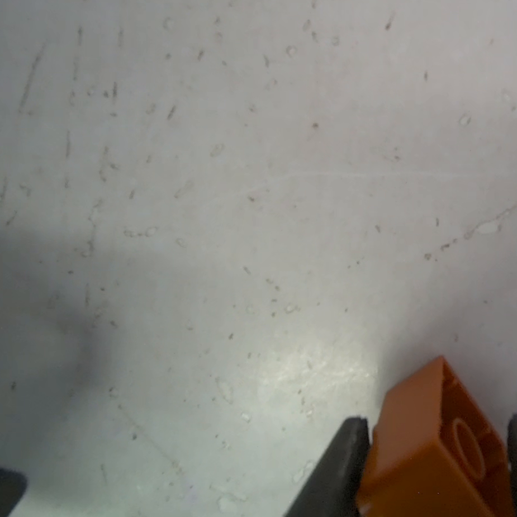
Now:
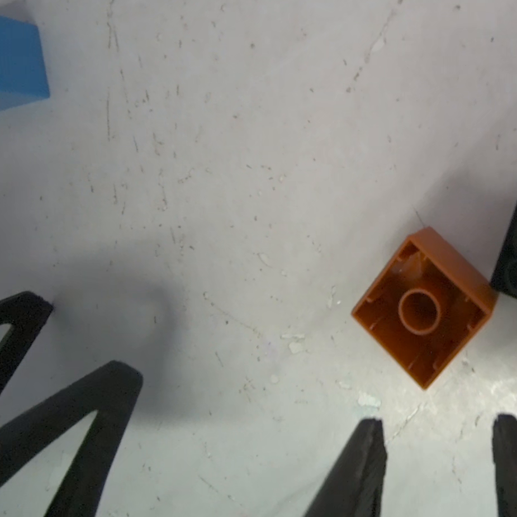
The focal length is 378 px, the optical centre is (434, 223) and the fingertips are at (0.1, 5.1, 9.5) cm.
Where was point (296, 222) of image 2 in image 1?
[288, 368]
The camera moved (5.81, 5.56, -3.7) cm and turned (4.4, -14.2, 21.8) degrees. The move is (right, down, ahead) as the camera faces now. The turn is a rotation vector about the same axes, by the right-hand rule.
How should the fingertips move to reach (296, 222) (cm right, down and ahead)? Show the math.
In image 1: (288, 368)
Lens distortion: small
Without the rotation = (288, 368) rotated by (-4.4, 14.2, -21.8) degrees = (450, 421)
Shift in y = 421 - 222 = 199 px
Pixels from centre = 421 - 223 = 198 px
Depth = (focal length * move down - pixels from centre * move ahead) / shift = (378 * 5.56 - 198 * (-3.7)) / 199 = (2101.68 - (-732.6)) / 199 = 2834.28 / 199 = 14.2 cm
Right of the camera = (x - centre x) * depth / focal length = (296 - 434) * 14.2 / 378 = -5.2 cm
Down from the camera = (y - centre y) * depth / focal length = (222 - 223) * 14.2 / 378 = 0.0 cm
Offset = (right, down, depth) - fingertips = (-5.2, 0.0, 14.2) - (0.1, 5.1, 9.5) = (-5.3, -5.1, 4.7) cm
Between the fingers? no
